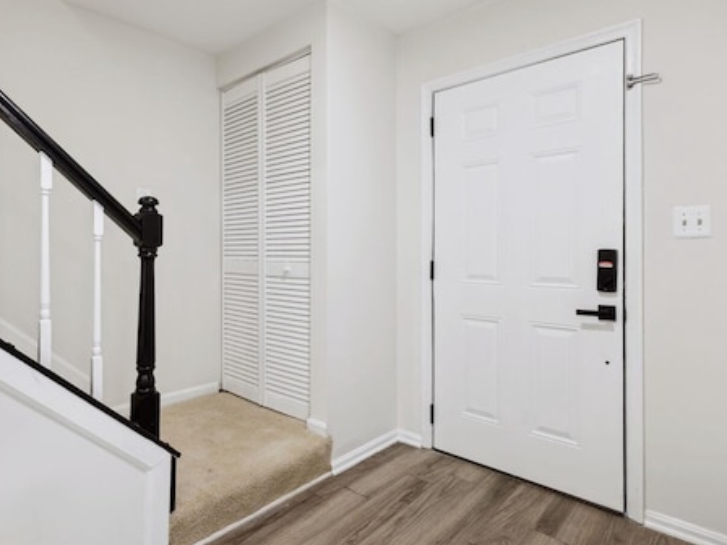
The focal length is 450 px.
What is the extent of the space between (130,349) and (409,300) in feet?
5.55

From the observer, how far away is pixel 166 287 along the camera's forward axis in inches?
107

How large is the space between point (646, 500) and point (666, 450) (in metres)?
0.24

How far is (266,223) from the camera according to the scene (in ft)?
8.73

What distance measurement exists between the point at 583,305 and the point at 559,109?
3.00ft

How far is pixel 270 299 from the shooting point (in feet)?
8.73

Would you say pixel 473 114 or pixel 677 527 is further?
pixel 473 114

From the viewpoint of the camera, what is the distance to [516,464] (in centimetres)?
235

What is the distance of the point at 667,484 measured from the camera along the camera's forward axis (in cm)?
196

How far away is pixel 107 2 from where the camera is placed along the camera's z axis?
2.22 meters

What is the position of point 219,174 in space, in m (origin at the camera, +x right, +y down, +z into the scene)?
(-1.00, -0.68, 2.98)

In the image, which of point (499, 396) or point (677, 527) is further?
point (499, 396)

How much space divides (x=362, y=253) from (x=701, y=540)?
6.04 feet

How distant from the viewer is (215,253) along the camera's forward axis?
2984 mm

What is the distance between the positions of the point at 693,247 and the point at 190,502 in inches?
87.1

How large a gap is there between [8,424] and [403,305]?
6.45 feet

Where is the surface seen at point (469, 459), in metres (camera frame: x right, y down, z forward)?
(0.56, 1.01, 2.51)

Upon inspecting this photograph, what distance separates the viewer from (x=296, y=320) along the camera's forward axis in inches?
98.8

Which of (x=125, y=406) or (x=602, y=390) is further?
(x=125, y=406)

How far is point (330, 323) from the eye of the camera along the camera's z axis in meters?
2.33

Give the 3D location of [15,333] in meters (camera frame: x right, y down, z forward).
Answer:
(-1.74, 0.30, 2.10)
